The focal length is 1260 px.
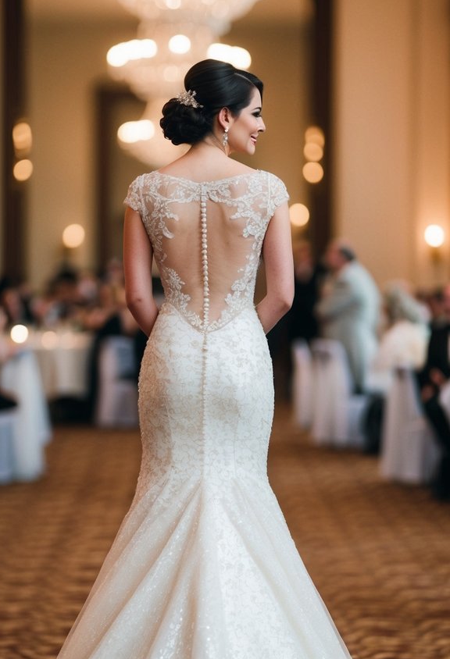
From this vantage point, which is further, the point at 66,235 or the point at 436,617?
the point at 66,235

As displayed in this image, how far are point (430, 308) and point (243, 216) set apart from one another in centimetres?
721

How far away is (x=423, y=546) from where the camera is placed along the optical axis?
244 inches

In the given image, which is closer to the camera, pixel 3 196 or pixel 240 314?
pixel 240 314

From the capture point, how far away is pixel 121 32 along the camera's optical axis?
64.9 feet

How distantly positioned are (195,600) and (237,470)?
14.7 inches

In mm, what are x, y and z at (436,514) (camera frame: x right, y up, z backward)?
(1217, -1064, -7236)

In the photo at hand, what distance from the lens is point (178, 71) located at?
1103 cm

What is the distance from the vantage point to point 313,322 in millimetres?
14511

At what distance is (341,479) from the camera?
8.60 metres

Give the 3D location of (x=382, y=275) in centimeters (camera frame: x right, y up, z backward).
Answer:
(173, 60, -1386)

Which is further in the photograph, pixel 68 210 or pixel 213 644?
pixel 68 210

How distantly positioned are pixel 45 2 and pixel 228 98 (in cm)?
1599

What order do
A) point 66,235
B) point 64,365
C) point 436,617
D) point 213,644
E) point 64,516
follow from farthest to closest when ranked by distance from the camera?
point 66,235 → point 64,365 → point 64,516 → point 436,617 → point 213,644

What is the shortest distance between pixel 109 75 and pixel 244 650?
17.2 metres

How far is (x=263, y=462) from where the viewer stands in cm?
325

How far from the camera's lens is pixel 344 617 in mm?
4745

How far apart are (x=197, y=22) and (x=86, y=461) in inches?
148

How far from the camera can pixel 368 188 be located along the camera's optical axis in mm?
13873

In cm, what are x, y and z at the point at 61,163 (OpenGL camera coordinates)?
(-253, 256, -1948)

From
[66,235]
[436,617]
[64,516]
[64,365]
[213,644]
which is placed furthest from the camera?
[66,235]

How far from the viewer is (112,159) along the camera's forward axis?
19460mm

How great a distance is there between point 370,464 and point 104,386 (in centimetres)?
383
